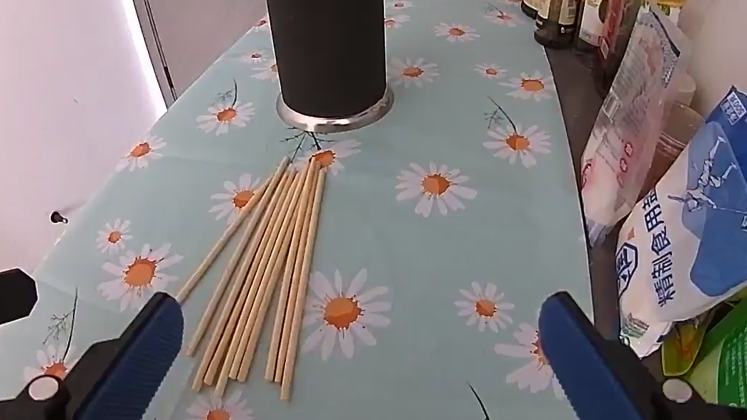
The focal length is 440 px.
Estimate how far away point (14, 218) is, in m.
1.17
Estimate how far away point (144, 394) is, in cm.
8.2
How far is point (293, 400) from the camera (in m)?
0.23
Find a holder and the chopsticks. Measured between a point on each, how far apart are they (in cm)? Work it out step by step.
Holder: pixel (327, 33), depth ~ 35.3 cm
Chopsticks: pixel (265, 268), depth ~ 29.3 cm
Gap in the image plane ~ 18.7 cm
Depth gap = 35.3 - 29.3 = 6.0 cm
Straight-line distance = sqrt(gap in the image plane**2 + depth gap**2) = sqrt(18.7**2 + 6.0**2) = 19.6 cm
